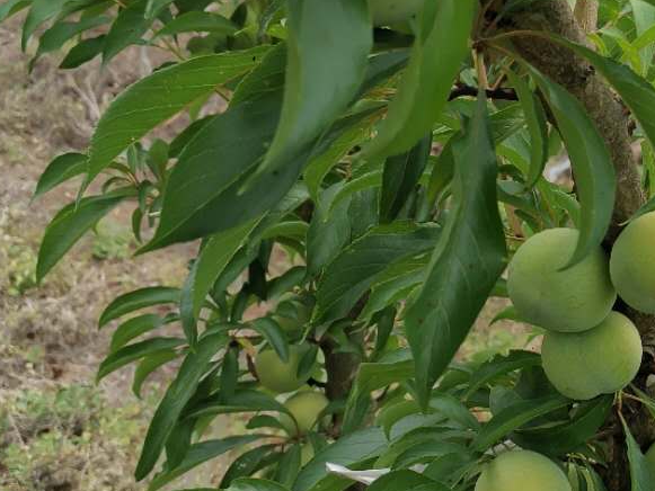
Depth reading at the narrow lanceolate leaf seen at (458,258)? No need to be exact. approximately 477 mm
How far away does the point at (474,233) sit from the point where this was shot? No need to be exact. approximately 480 mm
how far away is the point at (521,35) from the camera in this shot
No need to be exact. approximately 506 mm
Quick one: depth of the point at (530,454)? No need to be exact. approximately 633 mm
